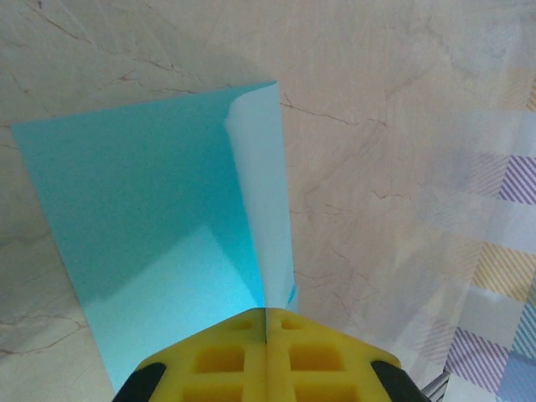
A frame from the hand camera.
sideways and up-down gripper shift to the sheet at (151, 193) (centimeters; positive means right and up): [-3.8, +2.7]
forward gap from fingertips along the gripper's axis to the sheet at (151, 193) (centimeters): 3.2
